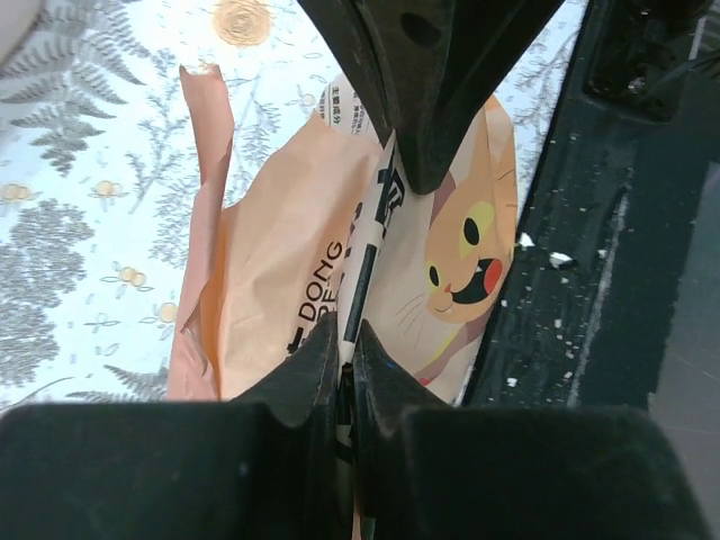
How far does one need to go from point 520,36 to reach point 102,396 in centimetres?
28.9

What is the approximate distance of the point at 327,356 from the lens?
105 millimetres

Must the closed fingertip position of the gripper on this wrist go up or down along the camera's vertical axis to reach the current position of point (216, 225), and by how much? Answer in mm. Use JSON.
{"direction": "up", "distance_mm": 34}

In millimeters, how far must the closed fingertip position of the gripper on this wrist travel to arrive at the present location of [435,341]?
49

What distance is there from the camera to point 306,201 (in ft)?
0.532

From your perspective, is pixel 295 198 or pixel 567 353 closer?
pixel 295 198

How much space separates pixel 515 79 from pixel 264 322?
0.928 ft

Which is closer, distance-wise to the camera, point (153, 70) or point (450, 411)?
point (450, 411)

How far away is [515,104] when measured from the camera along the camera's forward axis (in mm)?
321

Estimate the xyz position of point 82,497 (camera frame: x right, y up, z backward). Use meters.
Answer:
(-0.018, -0.015, -0.030)

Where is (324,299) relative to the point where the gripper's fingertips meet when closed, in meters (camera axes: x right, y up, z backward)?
(-0.008, 0.009, -0.005)

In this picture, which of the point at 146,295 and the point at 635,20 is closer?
the point at 146,295

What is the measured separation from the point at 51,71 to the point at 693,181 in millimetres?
466

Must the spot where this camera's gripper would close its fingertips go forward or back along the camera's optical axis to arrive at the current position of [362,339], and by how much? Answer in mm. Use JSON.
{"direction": "back", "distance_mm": 30}

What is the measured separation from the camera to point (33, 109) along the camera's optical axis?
0.970 feet

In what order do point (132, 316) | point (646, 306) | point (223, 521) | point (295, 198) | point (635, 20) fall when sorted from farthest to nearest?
point (635, 20)
point (646, 306)
point (132, 316)
point (295, 198)
point (223, 521)

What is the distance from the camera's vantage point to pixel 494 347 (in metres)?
0.295

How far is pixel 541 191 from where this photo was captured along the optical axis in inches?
12.37

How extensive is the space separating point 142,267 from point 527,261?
0.848 feet

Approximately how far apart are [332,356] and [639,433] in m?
0.079

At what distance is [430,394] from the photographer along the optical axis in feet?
0.266

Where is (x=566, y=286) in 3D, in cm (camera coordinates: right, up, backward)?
(14.9, -0.8, -30.5)

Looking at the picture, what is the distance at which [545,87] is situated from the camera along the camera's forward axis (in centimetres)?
32.5

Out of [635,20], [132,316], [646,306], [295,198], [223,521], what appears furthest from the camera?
[635,20]

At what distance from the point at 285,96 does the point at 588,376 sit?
283mm

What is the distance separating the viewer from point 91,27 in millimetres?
308

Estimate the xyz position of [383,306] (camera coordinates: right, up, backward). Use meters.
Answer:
(0.011, -0.011, -0.152)
